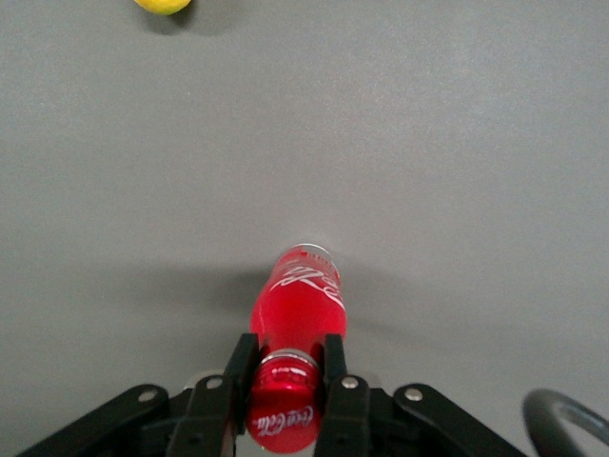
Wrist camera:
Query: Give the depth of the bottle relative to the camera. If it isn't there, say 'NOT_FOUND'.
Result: ~16.5 cm
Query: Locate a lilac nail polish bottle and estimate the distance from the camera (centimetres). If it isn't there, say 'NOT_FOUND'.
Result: NOT_FOUND
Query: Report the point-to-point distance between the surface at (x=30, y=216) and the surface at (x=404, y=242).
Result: ~30.5 cm
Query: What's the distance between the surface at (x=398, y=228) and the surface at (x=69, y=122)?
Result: ~27.4 cm
